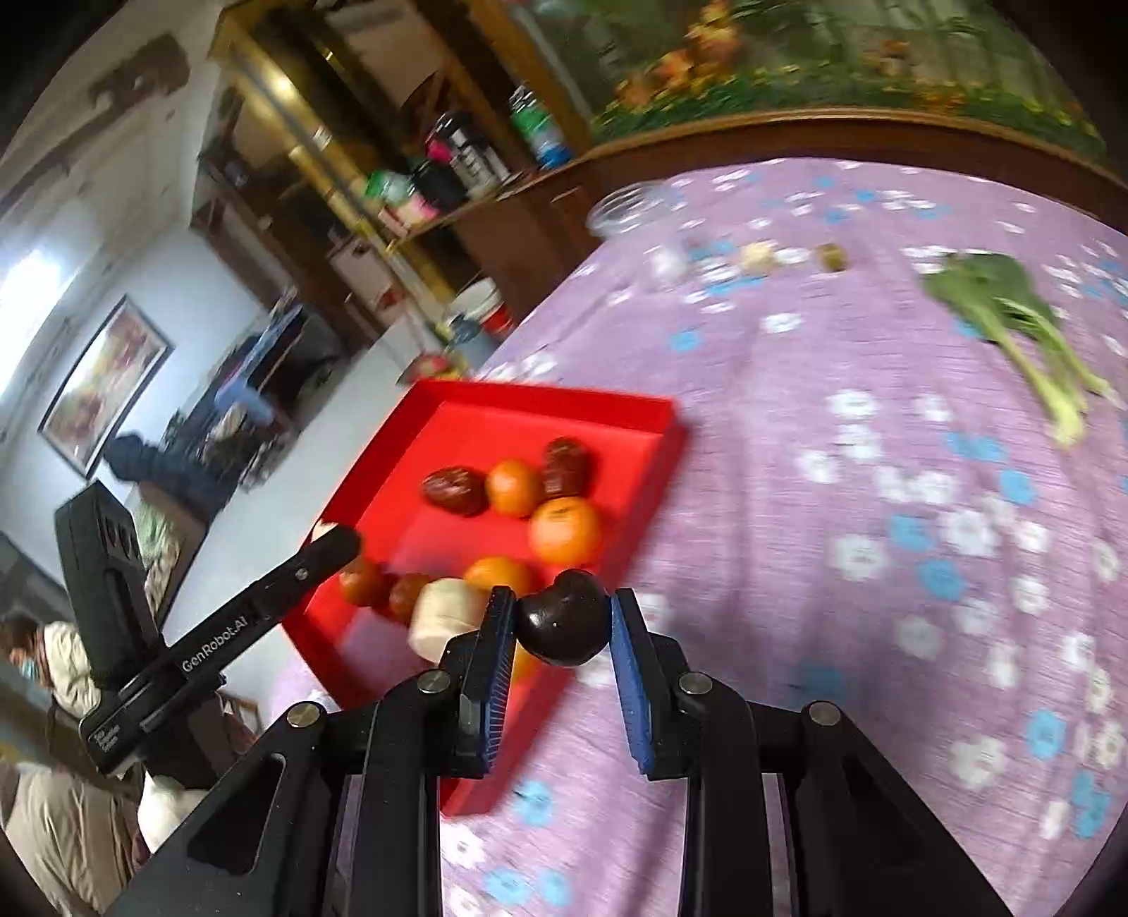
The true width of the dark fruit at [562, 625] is 2.6 centimetres.
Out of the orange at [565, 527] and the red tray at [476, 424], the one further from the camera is the red tray.
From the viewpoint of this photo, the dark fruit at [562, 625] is 10.8 centimetres away.
